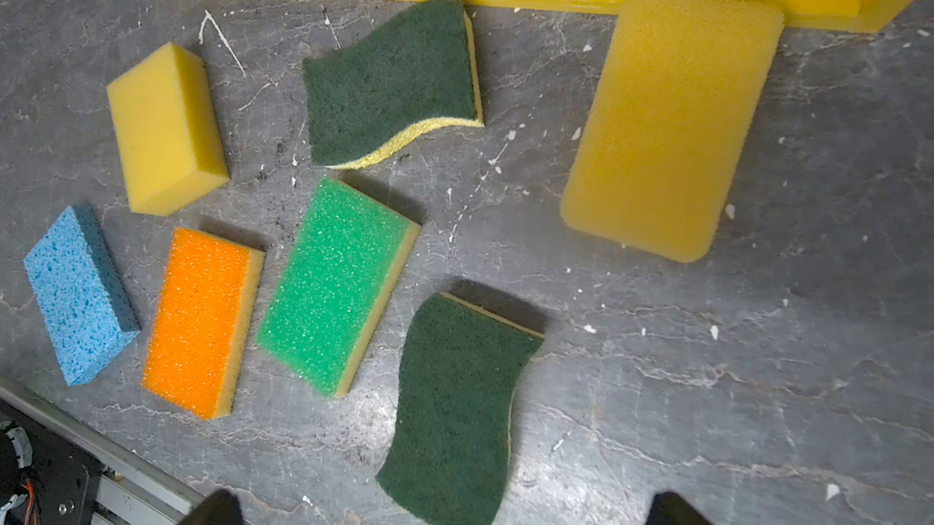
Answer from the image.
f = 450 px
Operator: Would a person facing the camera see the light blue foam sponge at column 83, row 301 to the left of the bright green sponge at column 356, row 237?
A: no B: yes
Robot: A: no
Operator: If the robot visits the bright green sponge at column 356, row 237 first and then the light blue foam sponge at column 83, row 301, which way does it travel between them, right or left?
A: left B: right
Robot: A: left
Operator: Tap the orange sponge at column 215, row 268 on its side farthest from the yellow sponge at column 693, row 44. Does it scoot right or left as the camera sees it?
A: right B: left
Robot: A: right
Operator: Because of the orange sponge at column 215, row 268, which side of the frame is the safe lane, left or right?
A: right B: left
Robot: A: right
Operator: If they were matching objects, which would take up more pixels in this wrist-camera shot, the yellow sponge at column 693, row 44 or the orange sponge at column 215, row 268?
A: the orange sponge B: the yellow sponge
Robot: B: the yellow sponge
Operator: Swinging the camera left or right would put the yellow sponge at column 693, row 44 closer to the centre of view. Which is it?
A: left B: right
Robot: B: right
